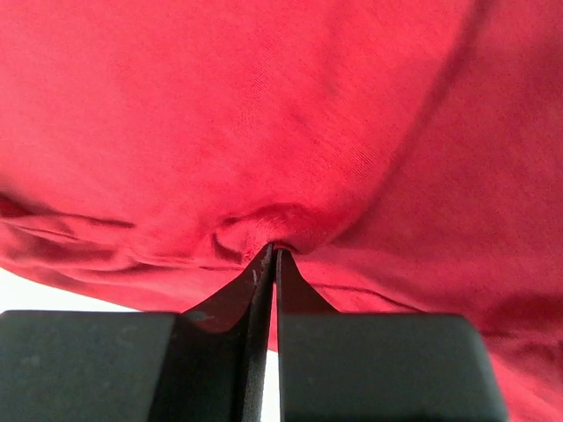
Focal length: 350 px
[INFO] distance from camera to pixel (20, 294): 16.4 inches
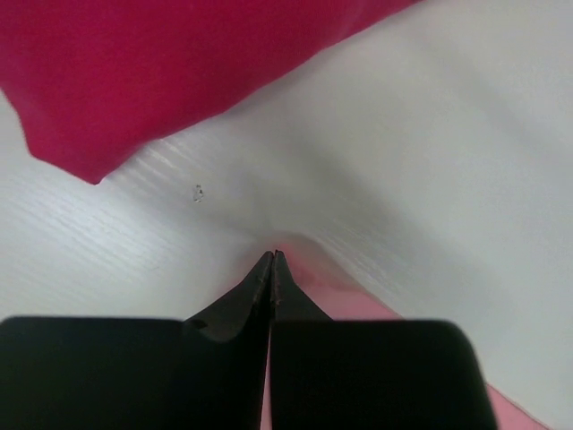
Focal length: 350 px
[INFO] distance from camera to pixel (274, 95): 5.6 inches
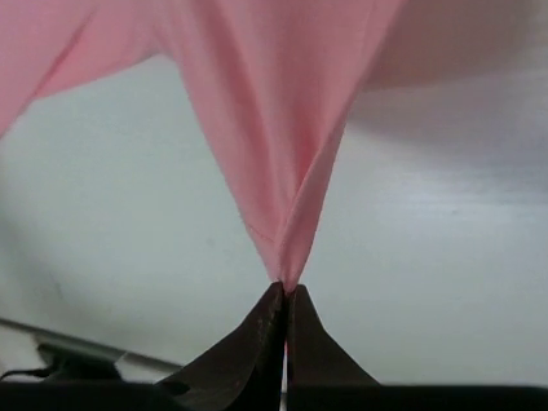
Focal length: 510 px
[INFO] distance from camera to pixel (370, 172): 9.3 inches
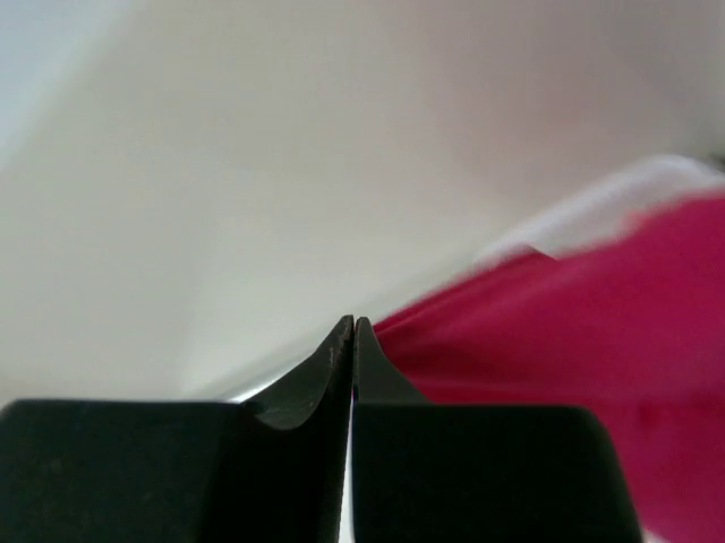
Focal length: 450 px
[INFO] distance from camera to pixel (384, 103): 17.3 inches
